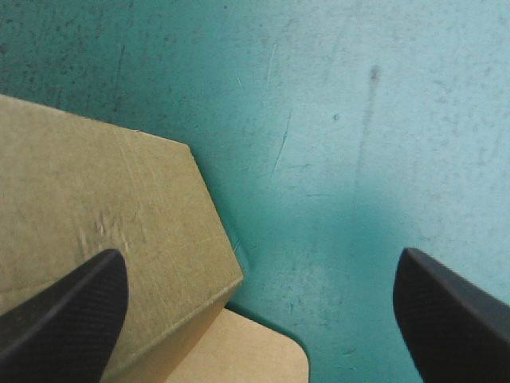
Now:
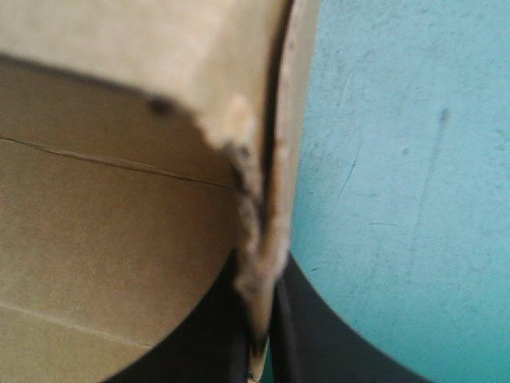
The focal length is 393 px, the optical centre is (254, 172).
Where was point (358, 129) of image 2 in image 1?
[287, 100]
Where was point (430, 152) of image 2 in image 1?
[363, 114]
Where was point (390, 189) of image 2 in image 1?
[324, 158]
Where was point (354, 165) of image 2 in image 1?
[285, 137]
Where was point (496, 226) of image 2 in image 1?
[446, 188]
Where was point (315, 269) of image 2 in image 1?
[254, 246]
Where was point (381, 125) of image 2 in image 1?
[309, 93]
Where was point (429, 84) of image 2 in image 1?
[356, 43]
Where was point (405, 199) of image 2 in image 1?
[340, 167]
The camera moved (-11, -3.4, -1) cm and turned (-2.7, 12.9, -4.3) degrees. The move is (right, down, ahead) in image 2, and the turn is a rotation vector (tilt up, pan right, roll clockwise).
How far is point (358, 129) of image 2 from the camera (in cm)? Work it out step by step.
In image 1: (287, 100)
Lens distortion: small
Corrected for the turn = (287, 100) rotated by (2.7, -12.9, 4.3) degrees = (204, 80)
Disparity in x = 204 - 358 = -154 px
Pixels from centre = 204 - 254 = -50 px
Depth = (focal length · move right - pixels from centre · move ahead) / disparity = (393 · (-11) - (-50) · (-1)) / (-154) = (-4323 - 50) / (-154) = -4373 / (-154) = 28.4 cm
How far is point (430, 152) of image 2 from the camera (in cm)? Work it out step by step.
In image 1: (363, 114)
Lens distortion: small
Corrected for the turn = (363, 114) rotated by (2.7, -12.9, 4.3) degrees = (277, 102)
Disparity in x = 277 - 430 = -153 px
Pixels from centre = 277 - 254 = 23 px
Depth = (focal length · move right - pixels from centre · move ahead) / disparity = (393 · (-11) - 23 · (-1)) / (-153) = (-4323 - (-23)) / (-153) = -4300 / (-153) = 28.1 cm
